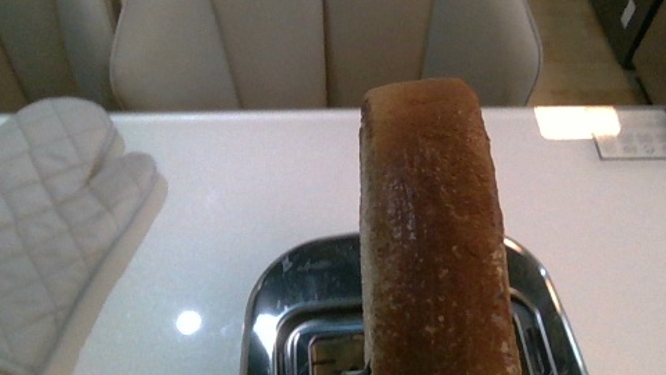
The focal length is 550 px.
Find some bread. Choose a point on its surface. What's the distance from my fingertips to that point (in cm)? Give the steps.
Where the fingertips would meet: at (416, 355), depth ~ 10.0 cm
Bread: at (439, 335), depth ~ 6.6 cm
Ahead = object depth - fingertip depth = 6.6 - 10.0 = -3.4 cm
Right of the fingertips ~ 0.0 cm
Down from the fingertips ~ -1.0 cm
Total distance = sqrt(ahead**2 + right**2 + down**2) = sqrt((-3.4)**2 + 0.0**2 + (-1.0)**2) = 3.5 cm
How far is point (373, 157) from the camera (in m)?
0.08
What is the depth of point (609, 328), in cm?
46.4
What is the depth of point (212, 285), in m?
0.47
